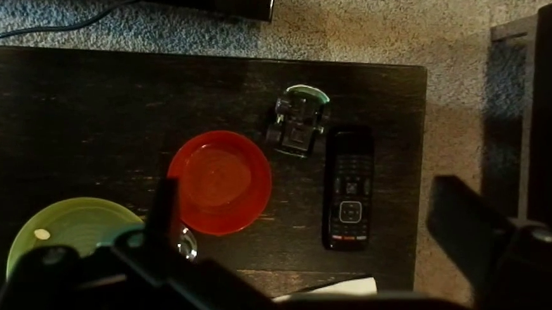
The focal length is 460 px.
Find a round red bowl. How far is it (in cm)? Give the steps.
Location: (220, 166)
Edge pixels: (206, 133), (237, 230)
Size in pixels = √((237 − 206)² + (230 − 133)²) = 102 px
True size ≈ 11.9 cm
Depth = focal length × true size / size in pixels = 460 × 11.9 / 102 = 53.7 cm
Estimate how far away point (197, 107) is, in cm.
56.9
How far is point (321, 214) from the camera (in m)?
0.58
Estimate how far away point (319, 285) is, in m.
0.59
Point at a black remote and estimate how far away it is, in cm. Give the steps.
Location: (350, 139)
Edge pixels: (344, 250), (352, 126)
Size in pixels = √((352 − 344)² + (250 − 126)²) = 124 px
True size ≈ 15.3 cm
Depth = focal length × true size / size in pixels = 460 × 15.3 / 124 = 56.8 cm
